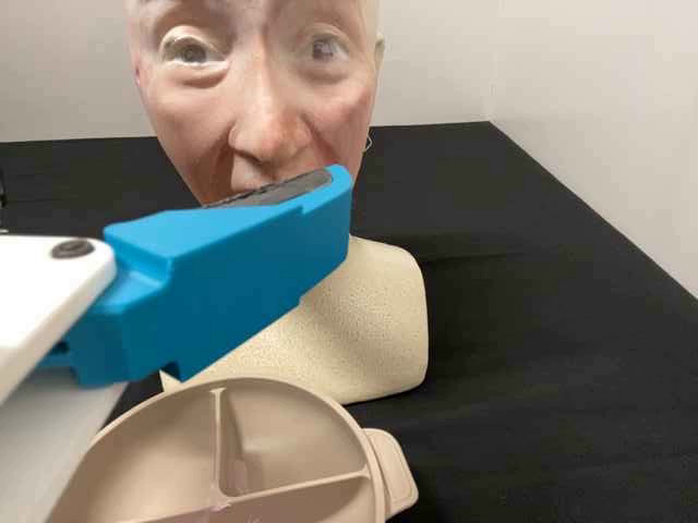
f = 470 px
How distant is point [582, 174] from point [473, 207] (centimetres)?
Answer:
14.5
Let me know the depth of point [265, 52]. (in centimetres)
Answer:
19.7
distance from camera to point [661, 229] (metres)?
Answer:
0.474
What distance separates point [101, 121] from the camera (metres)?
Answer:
0.864
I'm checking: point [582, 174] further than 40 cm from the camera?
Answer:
Yes.
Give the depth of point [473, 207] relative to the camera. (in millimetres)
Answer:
602
